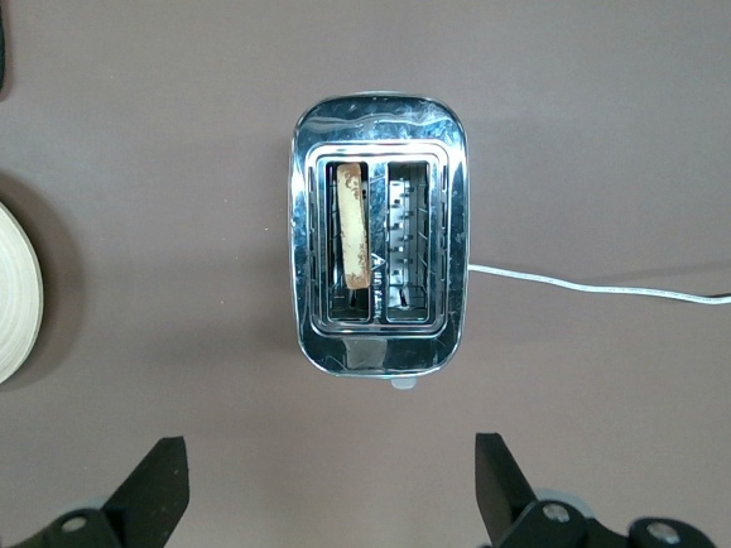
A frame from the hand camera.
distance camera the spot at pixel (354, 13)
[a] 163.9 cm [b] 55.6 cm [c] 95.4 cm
b
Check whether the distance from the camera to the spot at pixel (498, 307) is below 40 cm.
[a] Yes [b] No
b
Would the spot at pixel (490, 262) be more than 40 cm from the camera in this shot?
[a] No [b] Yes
b
